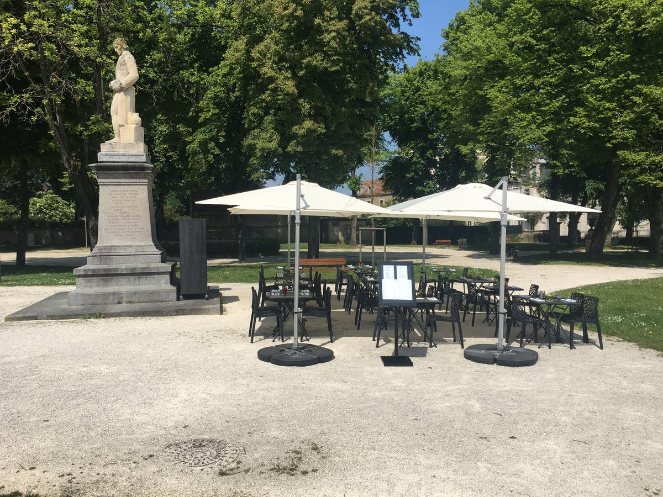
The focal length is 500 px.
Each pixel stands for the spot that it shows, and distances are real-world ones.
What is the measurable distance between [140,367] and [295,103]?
17510 mm

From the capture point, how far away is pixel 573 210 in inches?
355

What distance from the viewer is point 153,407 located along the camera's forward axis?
566 cm

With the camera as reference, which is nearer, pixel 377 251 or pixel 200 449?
pixel 200 449

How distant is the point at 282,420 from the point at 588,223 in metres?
61.5

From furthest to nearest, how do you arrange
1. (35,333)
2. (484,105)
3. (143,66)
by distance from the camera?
(484,105) > (143,66) > (35,333)

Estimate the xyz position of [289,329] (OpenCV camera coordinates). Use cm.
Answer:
(-86, 165, 1023)

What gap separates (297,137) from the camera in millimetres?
22797

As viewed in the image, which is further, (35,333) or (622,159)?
(622,159)

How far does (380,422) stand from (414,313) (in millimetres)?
5028

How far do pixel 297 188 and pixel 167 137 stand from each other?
823 inches

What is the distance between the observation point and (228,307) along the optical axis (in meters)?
12.8

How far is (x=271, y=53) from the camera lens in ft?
73.5

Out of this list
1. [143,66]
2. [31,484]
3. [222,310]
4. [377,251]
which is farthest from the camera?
[377,251]

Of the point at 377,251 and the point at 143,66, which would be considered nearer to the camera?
the point at 143,66

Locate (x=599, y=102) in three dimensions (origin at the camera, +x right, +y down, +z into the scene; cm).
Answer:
(1226, -668, 2289)

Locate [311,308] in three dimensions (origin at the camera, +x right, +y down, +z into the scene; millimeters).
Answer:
(-377, 1121, 9367)

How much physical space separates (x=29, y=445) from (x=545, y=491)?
4534 millimetres

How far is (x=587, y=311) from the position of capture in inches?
344

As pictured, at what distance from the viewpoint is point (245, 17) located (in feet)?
76.7

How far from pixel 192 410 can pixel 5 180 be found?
4685 centimetres

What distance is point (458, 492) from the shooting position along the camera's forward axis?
386cm

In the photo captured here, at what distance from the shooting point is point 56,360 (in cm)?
764
